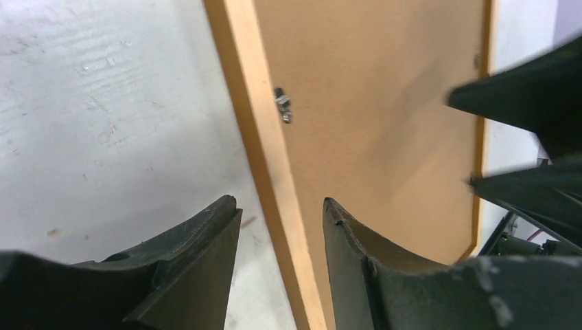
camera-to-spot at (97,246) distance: 0.135 m
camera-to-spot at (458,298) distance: 0.034 m
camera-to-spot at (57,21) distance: 0.111 m
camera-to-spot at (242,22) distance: 0.141 m
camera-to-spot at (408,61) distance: 0.259 m
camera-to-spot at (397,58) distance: 0.248 m
